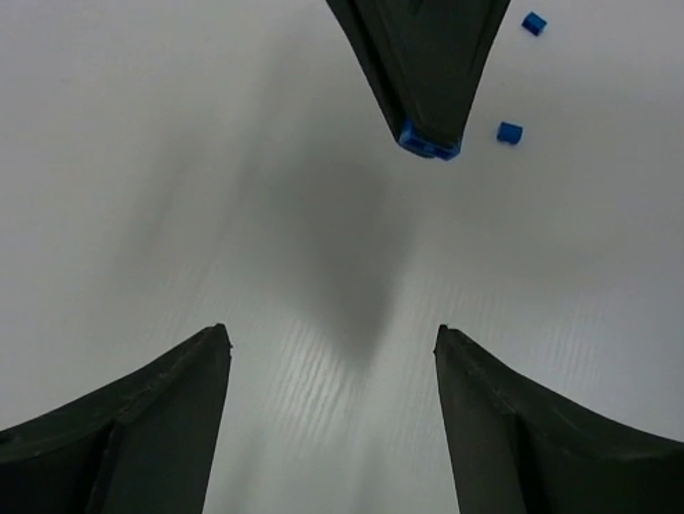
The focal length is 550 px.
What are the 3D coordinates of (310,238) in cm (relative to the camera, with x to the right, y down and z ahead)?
(-2.0, -1.2, 34.9)

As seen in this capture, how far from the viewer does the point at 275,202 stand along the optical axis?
0.357 m

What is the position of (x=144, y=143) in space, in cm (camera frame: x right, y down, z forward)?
(-13.1, -7.5, 36.7)

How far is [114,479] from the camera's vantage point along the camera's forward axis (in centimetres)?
8.2

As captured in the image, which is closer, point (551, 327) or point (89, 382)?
point (89, 382)

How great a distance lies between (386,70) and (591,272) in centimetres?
26.2

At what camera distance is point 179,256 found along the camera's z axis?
0.340 meters

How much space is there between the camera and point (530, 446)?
7.2cm

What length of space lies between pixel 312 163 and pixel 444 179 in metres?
0.090

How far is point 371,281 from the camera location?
1.120 ft

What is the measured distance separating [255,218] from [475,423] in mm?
267

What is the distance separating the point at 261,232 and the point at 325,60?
143 mm

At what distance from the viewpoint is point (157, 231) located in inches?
13.61

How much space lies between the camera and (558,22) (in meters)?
0.427

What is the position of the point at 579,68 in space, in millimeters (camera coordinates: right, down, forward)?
(181, -143, 412)

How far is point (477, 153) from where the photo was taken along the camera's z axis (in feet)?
1.246

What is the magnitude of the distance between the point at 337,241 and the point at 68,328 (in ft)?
0.556

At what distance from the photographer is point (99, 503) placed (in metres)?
0.077

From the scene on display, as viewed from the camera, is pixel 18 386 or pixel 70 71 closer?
pixel 18 386

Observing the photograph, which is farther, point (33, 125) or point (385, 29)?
point (33, 125)

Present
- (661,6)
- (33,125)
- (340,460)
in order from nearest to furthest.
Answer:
(340,460)
(33,125)
(661,6)

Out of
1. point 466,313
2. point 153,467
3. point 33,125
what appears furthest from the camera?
point 33,125

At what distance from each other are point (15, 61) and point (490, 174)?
338 mm
